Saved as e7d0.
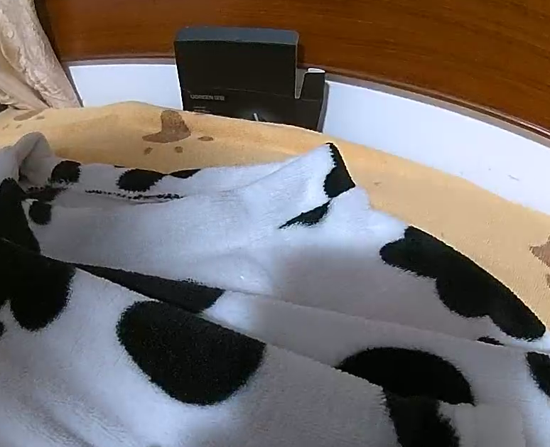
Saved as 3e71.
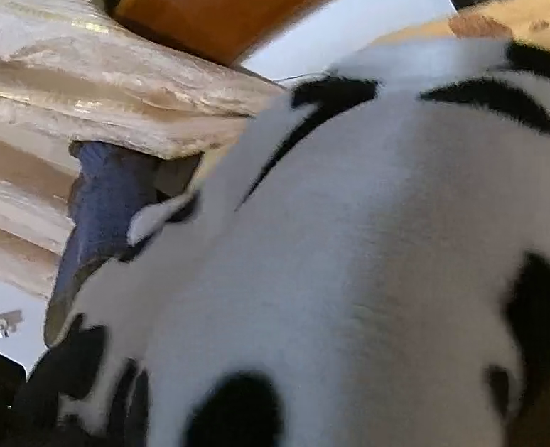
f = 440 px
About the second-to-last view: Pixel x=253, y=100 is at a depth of 33.9 centimetres.
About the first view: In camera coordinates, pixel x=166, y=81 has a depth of 40.4 centimetres.
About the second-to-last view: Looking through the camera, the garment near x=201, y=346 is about 12.3 centimetres away.
